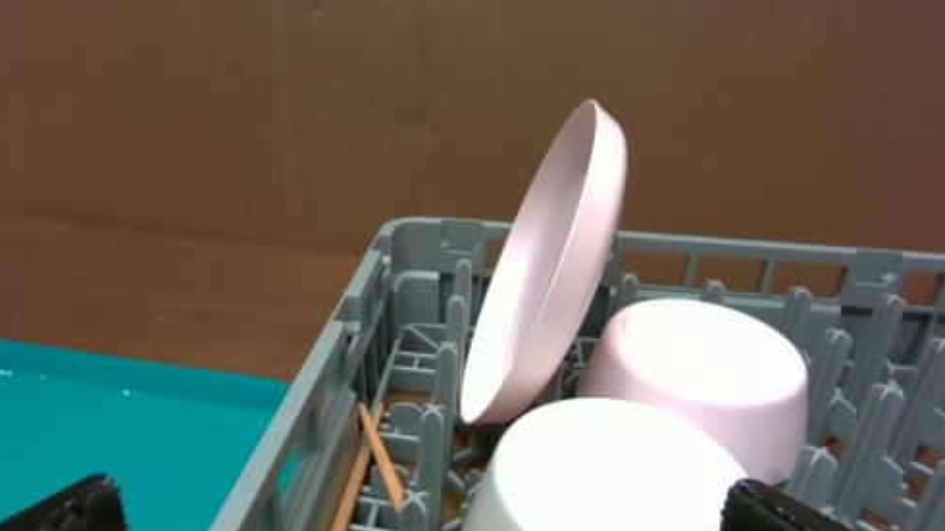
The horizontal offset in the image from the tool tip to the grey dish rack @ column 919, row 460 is 29.0 centimeters right.
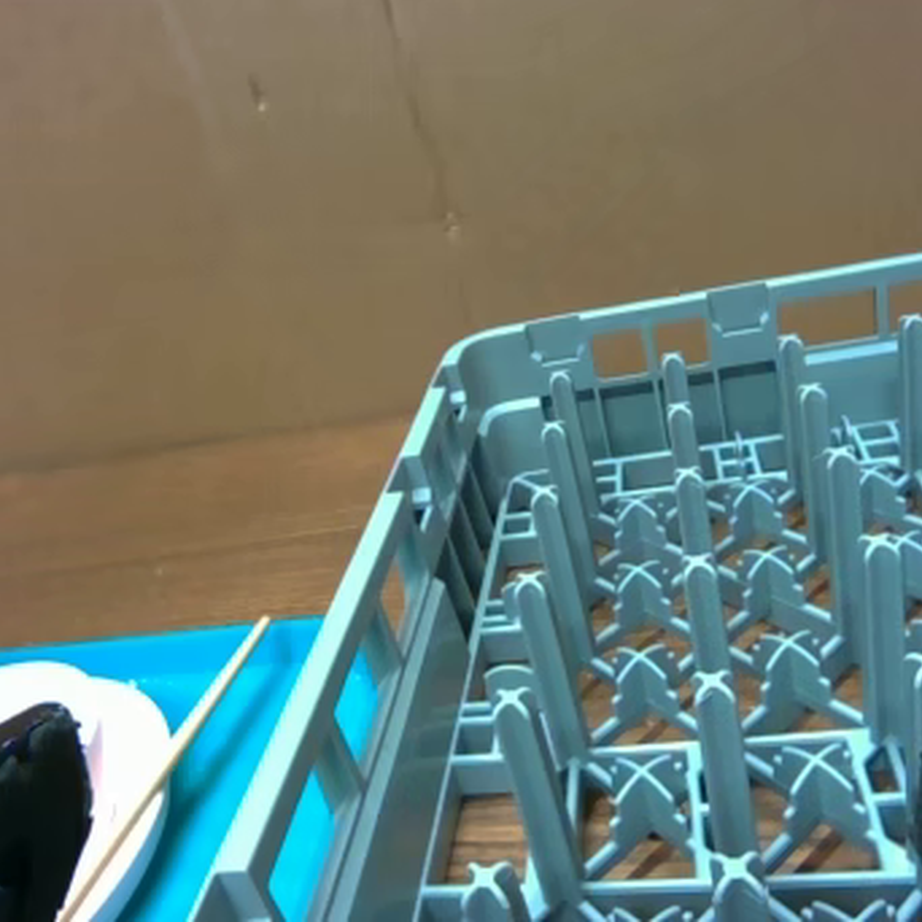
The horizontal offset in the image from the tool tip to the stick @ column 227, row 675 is 11.8 centimeters left.
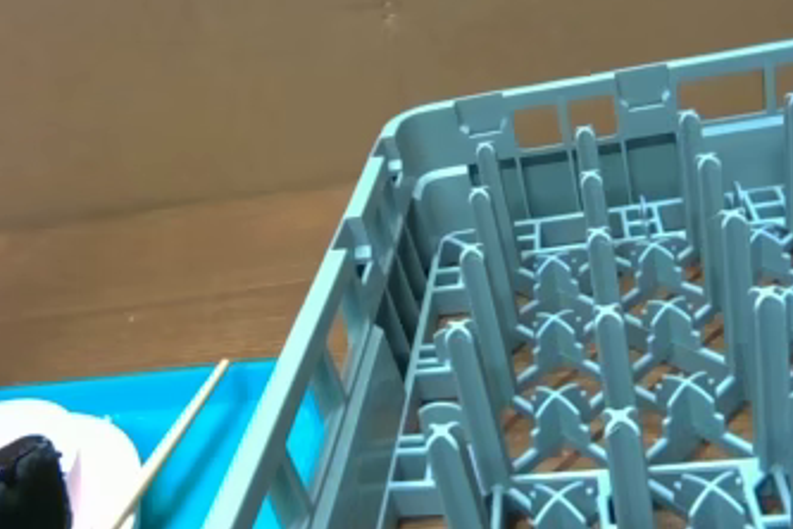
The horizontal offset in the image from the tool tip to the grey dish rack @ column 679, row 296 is 11.4 centimeters right.
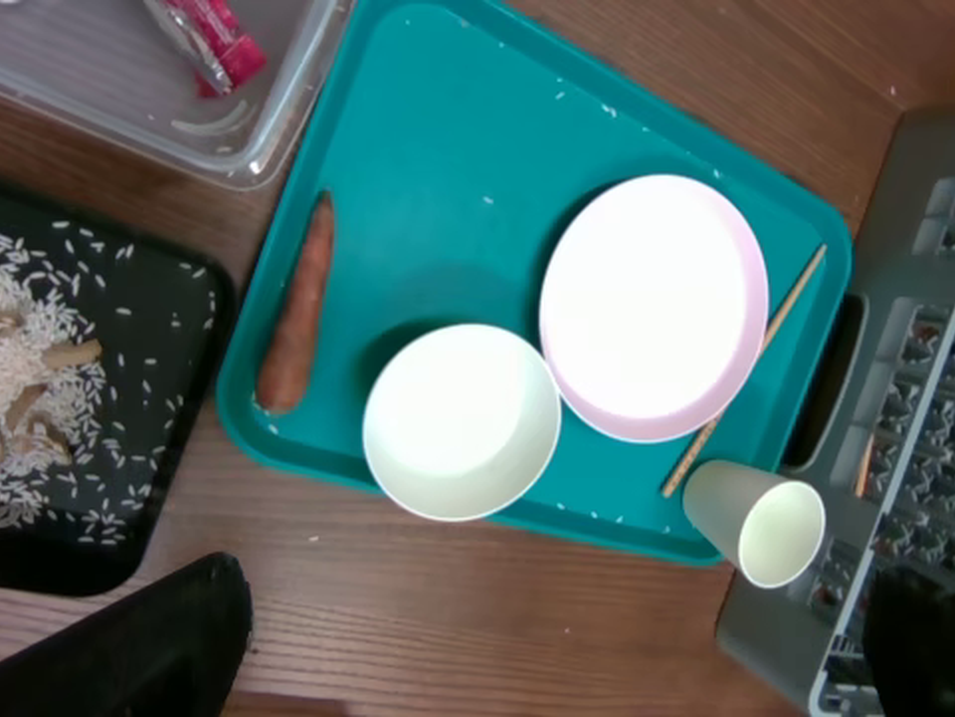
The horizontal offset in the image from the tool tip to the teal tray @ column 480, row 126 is 4.9 centimeters left.
